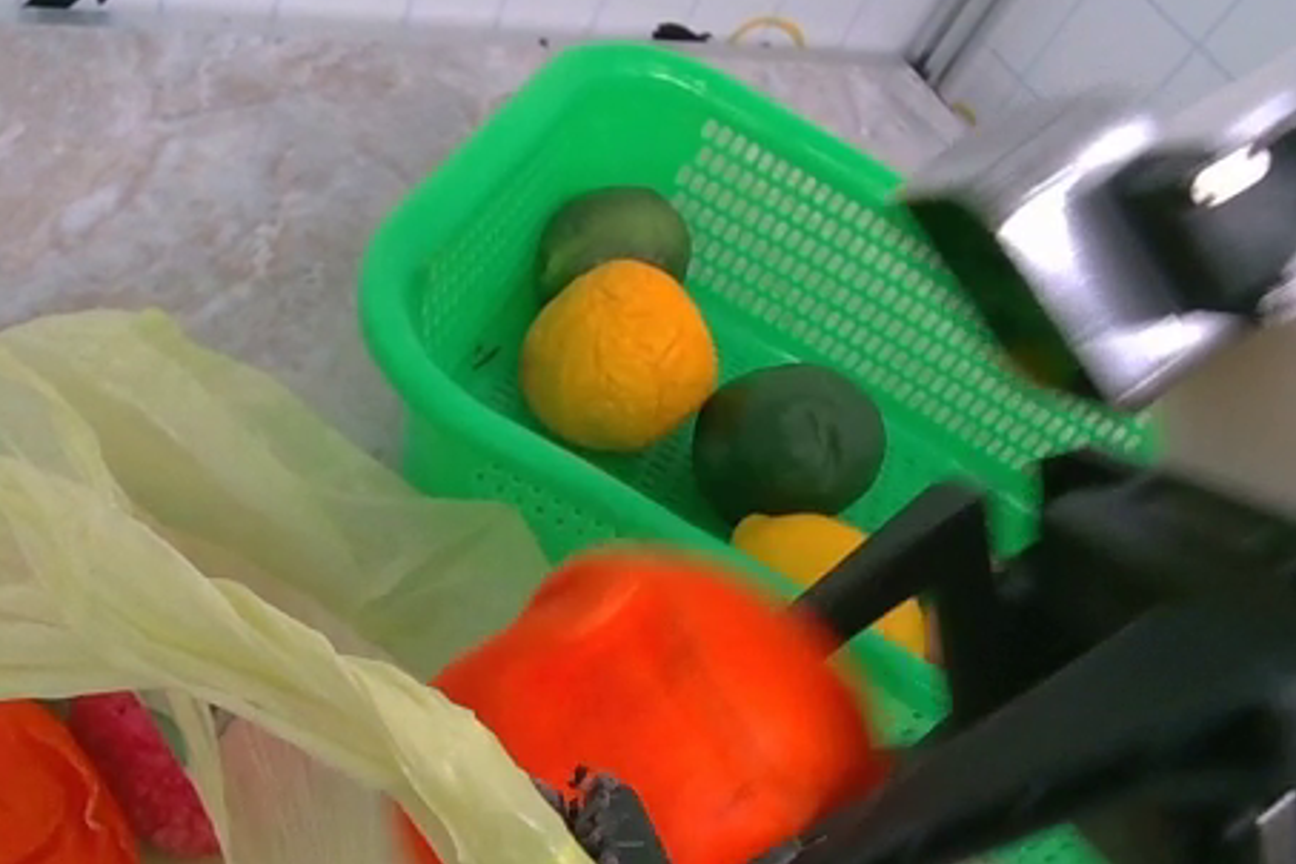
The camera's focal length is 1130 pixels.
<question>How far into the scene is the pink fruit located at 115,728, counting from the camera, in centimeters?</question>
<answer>28 centimeters</answer>
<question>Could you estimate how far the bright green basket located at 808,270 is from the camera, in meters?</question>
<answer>0.52 meters</answer>
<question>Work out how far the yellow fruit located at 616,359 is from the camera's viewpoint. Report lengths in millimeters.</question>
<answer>413 millimeters</answer>
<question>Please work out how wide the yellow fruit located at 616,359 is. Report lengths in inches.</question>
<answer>3 inches</answer>
